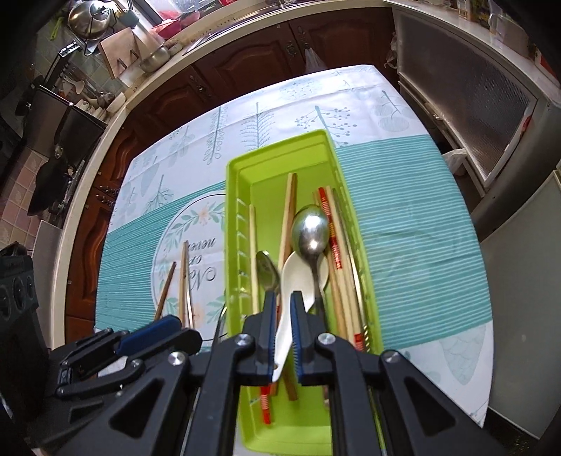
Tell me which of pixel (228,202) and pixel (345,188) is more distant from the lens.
Pixel (228,202)
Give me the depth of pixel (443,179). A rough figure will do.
Around 18 cm
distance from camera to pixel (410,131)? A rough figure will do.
Around 22 cm
